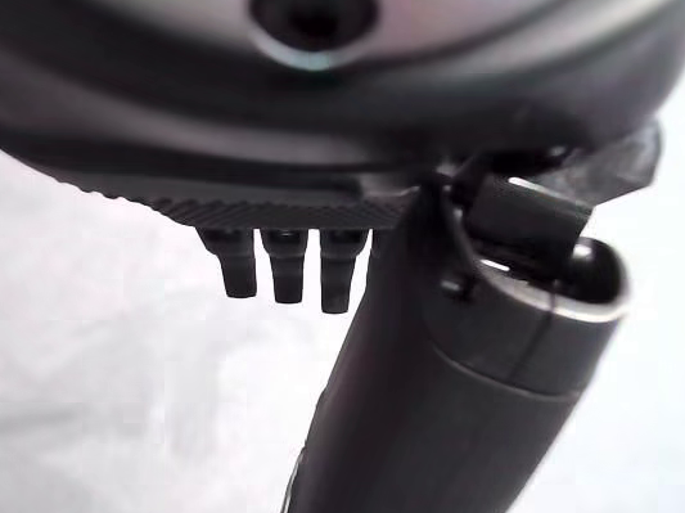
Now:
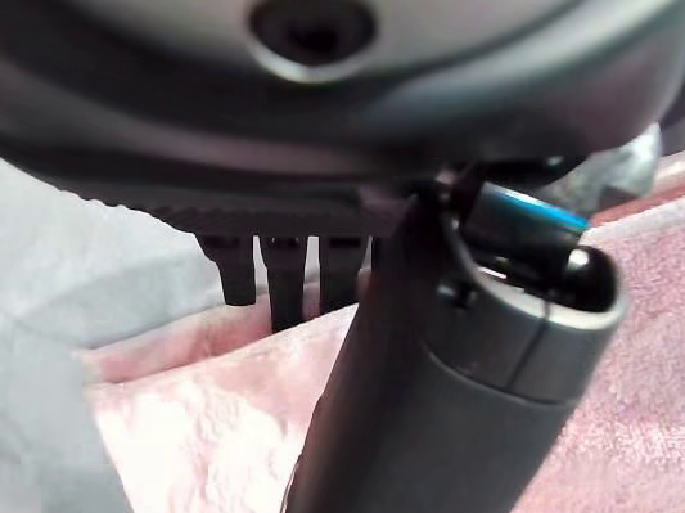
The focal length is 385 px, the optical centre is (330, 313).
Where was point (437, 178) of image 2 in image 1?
on the gripper
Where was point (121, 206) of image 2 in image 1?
moved
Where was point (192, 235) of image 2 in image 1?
moved
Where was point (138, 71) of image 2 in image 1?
on the gripper
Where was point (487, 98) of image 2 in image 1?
on the gripper
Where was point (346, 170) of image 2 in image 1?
on the gripper
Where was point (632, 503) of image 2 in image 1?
out of view
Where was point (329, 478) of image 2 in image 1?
on the gripper
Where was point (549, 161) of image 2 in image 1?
on the gripper
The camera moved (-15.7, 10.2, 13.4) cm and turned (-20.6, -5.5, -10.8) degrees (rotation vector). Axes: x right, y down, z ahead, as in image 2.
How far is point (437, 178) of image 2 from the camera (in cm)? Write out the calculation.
In image 1: it moves with the camera, so can't triangulate
Estimated depth ~ 5.7 cm
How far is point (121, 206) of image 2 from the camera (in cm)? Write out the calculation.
In image 1: it moved, so can't triangulate
Estimated depth ~ 5.1 cm
